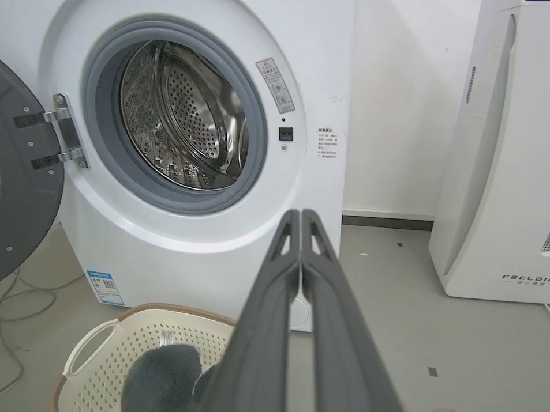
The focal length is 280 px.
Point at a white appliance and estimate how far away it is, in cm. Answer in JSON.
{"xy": [193, 87], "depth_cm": 80.9}
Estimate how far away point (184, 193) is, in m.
0.60
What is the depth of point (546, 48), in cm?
45.2
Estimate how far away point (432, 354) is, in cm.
61.8
